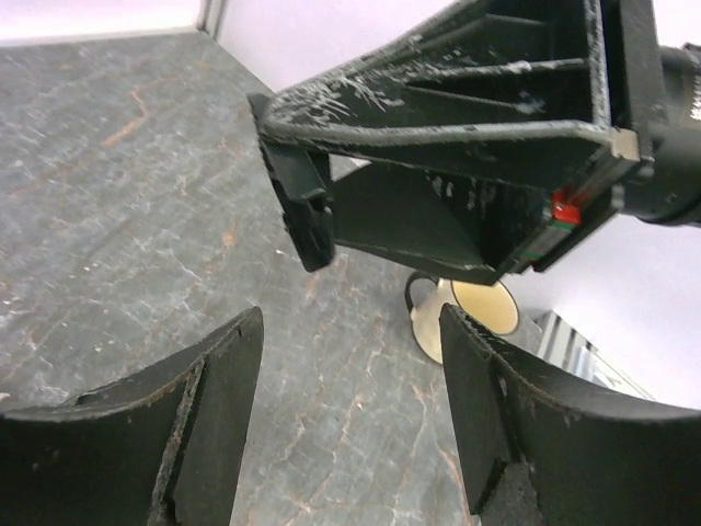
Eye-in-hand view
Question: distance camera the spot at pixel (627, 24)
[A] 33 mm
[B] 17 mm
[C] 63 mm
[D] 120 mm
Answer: [D]

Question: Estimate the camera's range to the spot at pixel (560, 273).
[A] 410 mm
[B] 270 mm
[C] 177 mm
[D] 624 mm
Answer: [D]

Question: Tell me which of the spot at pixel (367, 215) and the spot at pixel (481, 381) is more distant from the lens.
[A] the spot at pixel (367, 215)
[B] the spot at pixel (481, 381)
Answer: [A]

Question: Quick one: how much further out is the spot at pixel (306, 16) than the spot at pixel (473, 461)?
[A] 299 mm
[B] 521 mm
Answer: [B]

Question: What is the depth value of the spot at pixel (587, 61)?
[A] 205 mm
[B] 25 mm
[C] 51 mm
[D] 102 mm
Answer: [D]

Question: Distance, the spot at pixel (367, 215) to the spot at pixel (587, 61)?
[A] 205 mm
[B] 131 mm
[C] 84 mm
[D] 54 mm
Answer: [C]

